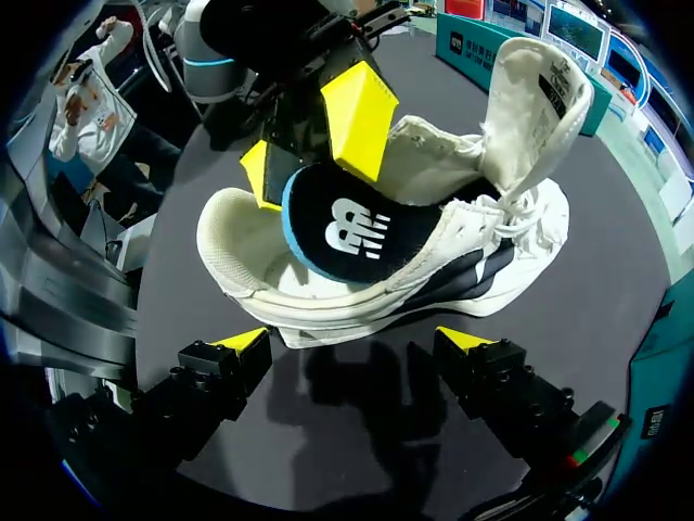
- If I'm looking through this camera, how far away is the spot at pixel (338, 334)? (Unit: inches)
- About 6.2 in
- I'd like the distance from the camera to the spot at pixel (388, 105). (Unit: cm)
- About 7.6 cm
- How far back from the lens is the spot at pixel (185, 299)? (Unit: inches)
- About 7.8 in
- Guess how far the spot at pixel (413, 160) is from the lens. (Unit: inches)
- About 4.5 in
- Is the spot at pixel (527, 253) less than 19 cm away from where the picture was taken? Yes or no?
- Yes
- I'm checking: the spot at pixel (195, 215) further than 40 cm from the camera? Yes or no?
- No
